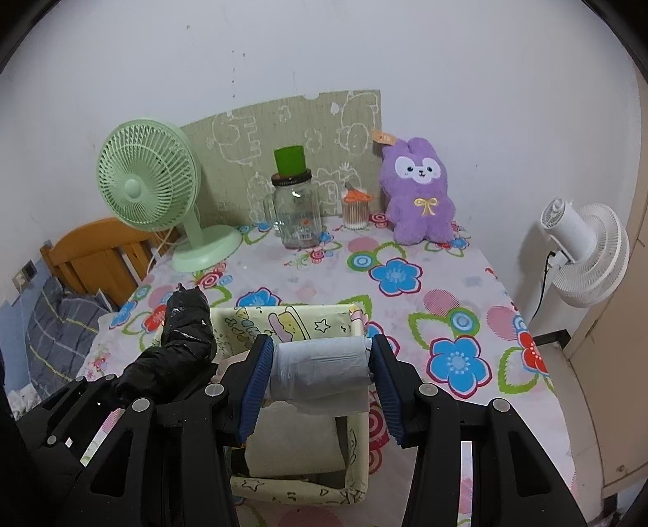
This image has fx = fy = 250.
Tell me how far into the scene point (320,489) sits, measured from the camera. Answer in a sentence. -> It's 97 millimeters away.
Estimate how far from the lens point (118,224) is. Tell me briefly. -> Looks like 583 millimeters.
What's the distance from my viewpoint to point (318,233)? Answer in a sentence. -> That's 480 millimeters.
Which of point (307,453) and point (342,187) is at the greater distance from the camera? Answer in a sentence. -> The more distant is point (342,187).
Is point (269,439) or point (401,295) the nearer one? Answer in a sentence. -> Point (269,439) is closest.
